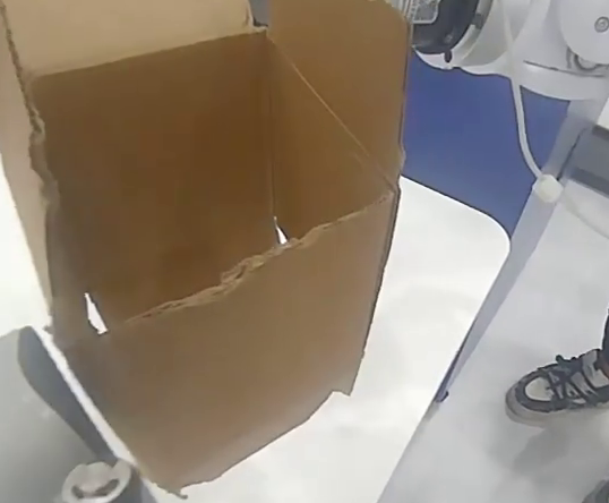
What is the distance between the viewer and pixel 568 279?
1501 millimetres

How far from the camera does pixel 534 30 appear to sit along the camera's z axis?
0.246m

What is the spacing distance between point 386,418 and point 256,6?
0.305 metres

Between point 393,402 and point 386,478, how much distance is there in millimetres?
65

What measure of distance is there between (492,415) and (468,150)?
0.720 metres

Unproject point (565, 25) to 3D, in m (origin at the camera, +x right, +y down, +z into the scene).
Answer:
(0.119, -0.105, 0.246)

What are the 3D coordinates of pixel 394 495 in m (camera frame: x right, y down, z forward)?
(0.175, 0.491, 1.031)

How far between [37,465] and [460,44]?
0.233 meters

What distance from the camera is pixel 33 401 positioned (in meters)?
0.086

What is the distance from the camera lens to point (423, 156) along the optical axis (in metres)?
0.740

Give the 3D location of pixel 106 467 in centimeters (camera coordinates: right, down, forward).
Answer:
(-2.9, 3.1, 8.0)

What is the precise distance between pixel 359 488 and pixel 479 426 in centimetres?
88.0

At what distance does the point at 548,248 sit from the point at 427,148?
1058 millimetres

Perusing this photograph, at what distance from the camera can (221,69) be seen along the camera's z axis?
0.614 feet

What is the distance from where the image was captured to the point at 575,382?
3.650 feet

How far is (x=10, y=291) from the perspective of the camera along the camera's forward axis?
0.486 metres

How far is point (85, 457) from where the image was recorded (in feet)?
0.268

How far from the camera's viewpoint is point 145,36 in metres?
0.177
